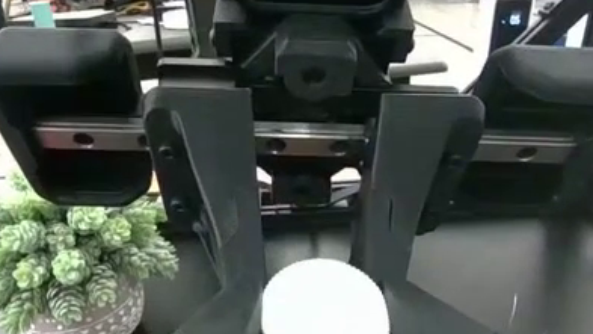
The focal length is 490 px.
- What's the z-distance of pixel (507, 67) from the camera?
A) 10.4 centimetres
B) 6.9 centimetres
C) 15.6 centimetres
D) 4.6 centimetres
- C)
- Can you tell how far pixel (76, 132) is from the camera?
A) 58.7 centimetres
B) 28.8 centimetres
C) 119.4 centimetres
D) 14.2 centimetres
- D)
- Farther one, pixel (157, 280) or pixel (489, 219)?
A) pixel (157, 280)
B) pixel (489, 219)
- B)
- What depth does the camera see pixel (403, 239) at?
A) 7.3 centimetres
B) 12.6 centimetres
- B)
